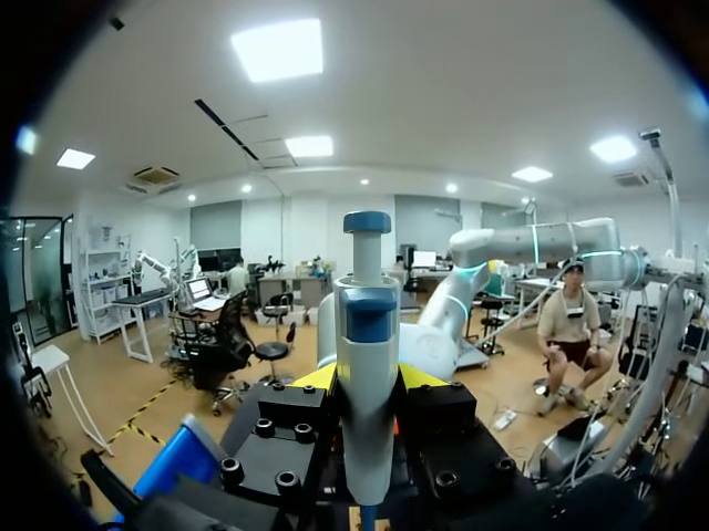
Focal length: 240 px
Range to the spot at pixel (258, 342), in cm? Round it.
285 centimetres.
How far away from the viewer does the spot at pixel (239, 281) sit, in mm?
4031 millimetres.
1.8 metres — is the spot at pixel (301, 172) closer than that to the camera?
No.
